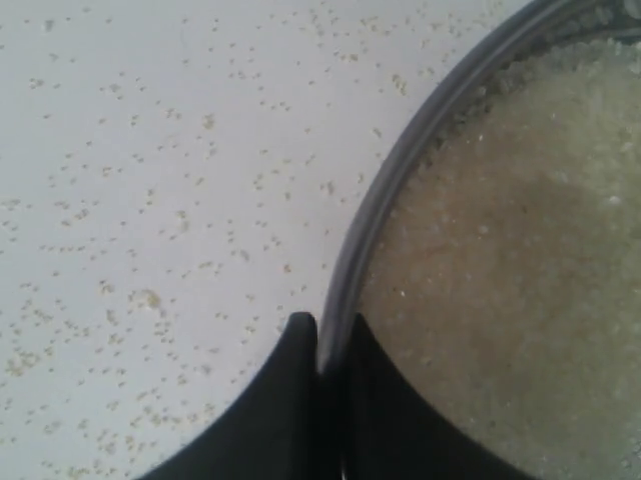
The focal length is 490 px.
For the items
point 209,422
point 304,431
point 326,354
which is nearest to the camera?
point 304,431

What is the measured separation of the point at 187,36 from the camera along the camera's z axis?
0.227m

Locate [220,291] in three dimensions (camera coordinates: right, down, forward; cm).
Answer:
(-4.4, 3.3, 22.0)

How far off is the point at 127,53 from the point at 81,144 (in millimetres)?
46

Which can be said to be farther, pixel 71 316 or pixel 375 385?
pixel 71 316

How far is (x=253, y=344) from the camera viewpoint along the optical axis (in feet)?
0.716

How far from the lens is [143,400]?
21.7 centimetres

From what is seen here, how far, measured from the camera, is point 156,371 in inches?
8.61

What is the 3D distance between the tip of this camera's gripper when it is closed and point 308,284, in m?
0.101

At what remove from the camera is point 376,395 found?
8.0cm

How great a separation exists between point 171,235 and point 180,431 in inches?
3.36

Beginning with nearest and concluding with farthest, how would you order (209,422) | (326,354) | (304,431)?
(304,431) < (326,354) < (209,422)

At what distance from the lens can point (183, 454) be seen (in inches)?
2.54

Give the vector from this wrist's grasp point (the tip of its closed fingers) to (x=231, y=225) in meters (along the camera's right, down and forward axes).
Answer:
(-0.041, -0.028, 0.102)

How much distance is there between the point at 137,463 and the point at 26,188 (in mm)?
130

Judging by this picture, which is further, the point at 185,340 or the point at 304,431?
the point at 185,340

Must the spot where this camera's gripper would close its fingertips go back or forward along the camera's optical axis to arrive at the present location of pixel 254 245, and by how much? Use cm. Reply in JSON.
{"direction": "forward", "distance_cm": 10.1}

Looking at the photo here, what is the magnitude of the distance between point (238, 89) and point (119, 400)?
0.483ft

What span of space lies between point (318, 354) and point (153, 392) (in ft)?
0.489

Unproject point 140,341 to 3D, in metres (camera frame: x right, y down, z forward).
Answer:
(-0.078, 0.054, 0.216)

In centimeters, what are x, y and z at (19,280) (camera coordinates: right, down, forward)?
(-13.0, 2.7, 21.7)

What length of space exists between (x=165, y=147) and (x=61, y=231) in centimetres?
5.8

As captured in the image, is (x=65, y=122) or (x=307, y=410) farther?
(x=65, y=122)

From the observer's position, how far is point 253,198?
0.222 meters

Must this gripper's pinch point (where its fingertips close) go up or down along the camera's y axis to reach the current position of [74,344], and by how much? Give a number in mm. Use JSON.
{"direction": "down", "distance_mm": 24}

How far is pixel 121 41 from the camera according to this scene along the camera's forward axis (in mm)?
227

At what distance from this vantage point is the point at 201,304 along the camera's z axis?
0.722 ft
